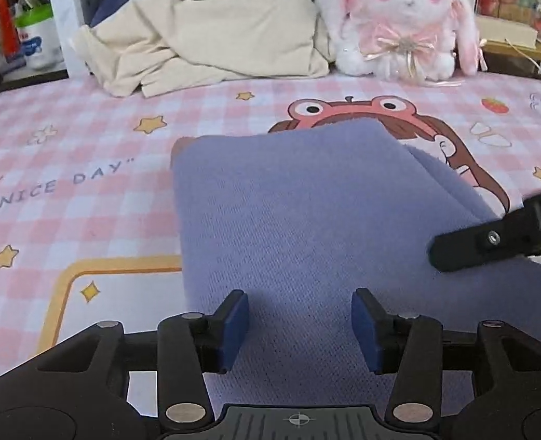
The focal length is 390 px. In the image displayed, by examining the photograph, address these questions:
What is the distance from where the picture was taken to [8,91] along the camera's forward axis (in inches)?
19.61

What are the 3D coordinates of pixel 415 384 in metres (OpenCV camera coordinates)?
(0.028, 0.033, 0.068)

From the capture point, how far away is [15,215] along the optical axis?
29.2 cm

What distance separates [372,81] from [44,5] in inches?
22.76

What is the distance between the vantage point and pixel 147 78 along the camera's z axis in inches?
16.98

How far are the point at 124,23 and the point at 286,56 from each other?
0.712 ft

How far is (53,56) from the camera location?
532mm

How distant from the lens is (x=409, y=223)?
180 mm

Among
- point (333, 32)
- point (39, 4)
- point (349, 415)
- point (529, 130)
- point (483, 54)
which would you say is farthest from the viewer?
point (39, 4)

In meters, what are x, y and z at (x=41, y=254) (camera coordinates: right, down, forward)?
(-0.175, 0.028, 0.259)

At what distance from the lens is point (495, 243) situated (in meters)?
0.138

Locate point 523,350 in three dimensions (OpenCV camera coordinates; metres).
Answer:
(0.060, 0.032, 0.076)

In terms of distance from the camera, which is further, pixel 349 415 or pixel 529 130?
pixel 529 130

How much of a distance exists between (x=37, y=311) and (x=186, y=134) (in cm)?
21.6

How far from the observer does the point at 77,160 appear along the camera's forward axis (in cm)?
34.4

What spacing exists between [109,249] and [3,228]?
120 mm

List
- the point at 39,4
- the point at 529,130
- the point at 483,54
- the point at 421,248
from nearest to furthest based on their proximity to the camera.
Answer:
the point at 421,248 → the point at 529,130 → the point at 483,54 → the point at 39,4

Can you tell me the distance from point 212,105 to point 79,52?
21.1 centimetres

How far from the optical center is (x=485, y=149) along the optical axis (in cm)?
33.6

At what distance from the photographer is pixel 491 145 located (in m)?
0.341

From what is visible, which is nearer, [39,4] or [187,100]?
[187,100]

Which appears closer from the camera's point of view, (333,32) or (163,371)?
(163,371)

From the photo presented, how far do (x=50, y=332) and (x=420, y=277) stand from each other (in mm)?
219
